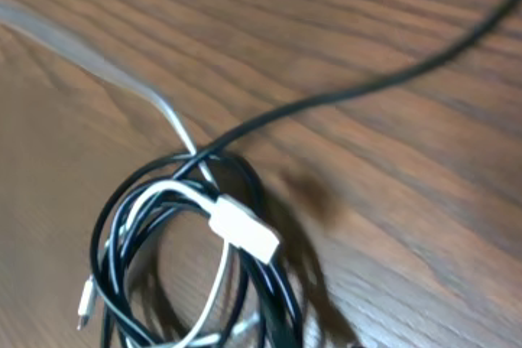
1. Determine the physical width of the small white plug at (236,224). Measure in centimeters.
About 1.4 cm, judging by the image.
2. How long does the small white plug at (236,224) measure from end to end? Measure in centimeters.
Probably 2.9 cm.
